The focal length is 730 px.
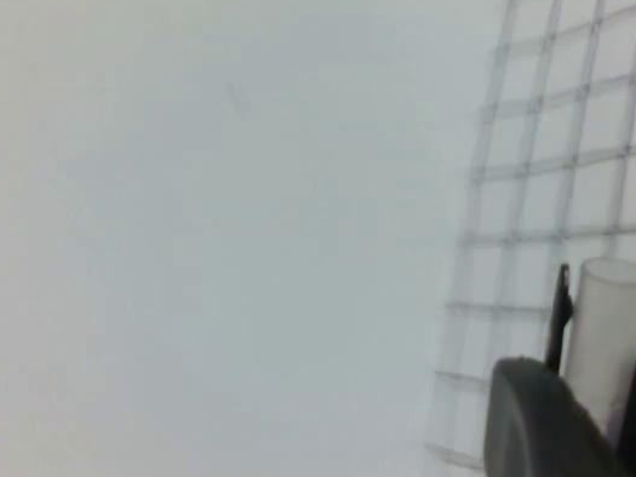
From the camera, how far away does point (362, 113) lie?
1.634ft

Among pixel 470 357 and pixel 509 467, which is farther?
pixel 470 357

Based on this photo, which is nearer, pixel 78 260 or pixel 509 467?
pixel 509 467

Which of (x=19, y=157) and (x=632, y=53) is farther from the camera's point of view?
(x=632, y=53)

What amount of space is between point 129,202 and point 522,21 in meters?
0.341

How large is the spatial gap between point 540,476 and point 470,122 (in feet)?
1.598

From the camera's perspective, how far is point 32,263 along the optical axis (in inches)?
14.56

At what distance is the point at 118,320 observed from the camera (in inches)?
15.53

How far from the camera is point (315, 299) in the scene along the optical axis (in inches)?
18.47

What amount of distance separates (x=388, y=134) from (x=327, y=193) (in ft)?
0.214

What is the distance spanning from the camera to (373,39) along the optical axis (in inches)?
19.90

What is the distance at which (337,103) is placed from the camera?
488 millimetres

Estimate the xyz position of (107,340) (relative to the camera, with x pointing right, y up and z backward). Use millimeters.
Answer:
(-113, -55, -390)

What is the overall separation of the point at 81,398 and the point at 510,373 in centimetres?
32.0

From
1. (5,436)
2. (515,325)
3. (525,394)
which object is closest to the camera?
(525,394)

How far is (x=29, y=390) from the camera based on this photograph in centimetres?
36.7

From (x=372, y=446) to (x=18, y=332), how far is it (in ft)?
0.776

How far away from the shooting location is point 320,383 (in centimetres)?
46.4

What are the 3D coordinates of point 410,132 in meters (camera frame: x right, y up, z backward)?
(0.065, 0.075, -0.516)

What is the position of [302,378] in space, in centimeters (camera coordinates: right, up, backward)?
(-1.0, -8.7, -45.7)

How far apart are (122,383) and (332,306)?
145mm

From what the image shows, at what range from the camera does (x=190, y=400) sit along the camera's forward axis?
415mm

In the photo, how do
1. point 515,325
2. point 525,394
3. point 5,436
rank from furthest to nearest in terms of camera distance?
point 515,325, point 5,436, point 525,394
